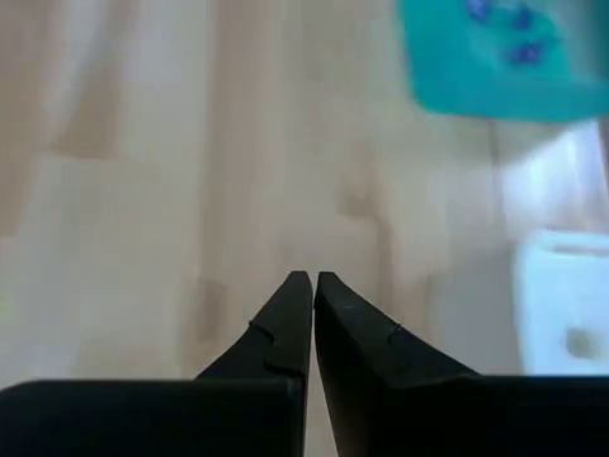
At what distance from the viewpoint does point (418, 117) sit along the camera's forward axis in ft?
1.00

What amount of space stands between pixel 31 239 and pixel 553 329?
33.4 centimetres

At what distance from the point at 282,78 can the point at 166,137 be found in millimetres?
89

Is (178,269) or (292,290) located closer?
(292,290)

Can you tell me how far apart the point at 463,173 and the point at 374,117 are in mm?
78

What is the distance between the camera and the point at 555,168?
1.113ft

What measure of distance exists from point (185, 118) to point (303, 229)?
9.9 centimetres

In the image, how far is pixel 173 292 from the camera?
0.22m

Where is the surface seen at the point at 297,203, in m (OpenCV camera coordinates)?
(-0.005, -0.016, 0.258)

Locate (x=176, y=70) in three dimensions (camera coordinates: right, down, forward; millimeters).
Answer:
(-80, -99, 252)

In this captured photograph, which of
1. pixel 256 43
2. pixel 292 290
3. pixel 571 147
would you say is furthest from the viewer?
pixel 571 147

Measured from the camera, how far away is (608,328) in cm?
28.9

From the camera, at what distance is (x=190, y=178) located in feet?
0.79

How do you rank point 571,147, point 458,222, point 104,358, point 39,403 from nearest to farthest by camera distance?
point 39,403 → point 104,358 → point 458,222 → point 571,147

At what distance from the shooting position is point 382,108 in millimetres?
296

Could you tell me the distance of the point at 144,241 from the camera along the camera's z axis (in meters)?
0.22

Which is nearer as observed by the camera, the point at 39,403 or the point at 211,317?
the point at 39,403

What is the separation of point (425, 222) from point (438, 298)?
0.173ft

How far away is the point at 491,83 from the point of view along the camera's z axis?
0.27 m

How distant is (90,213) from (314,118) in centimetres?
15.1

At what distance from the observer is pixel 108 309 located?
209 mm

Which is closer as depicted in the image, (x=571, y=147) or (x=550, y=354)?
(x=550, y=354)

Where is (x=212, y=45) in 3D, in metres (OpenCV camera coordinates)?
(-0.060, -0.119, 0.264)
